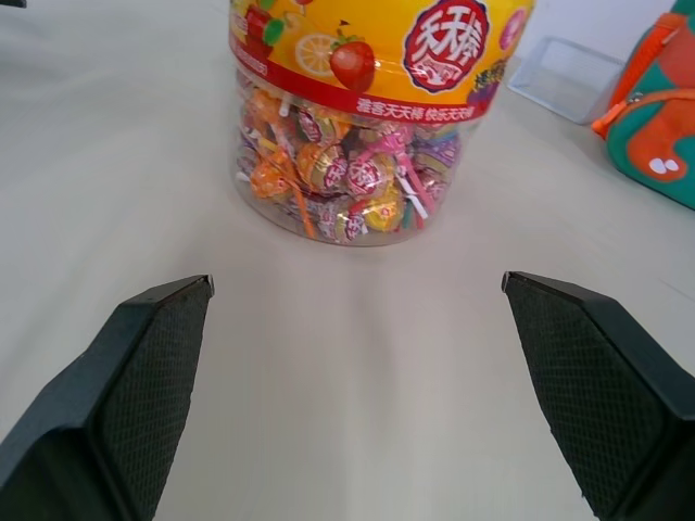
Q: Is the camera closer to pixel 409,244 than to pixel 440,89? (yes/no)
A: no
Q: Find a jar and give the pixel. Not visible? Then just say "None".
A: 364,129
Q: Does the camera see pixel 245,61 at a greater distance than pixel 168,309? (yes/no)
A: yes
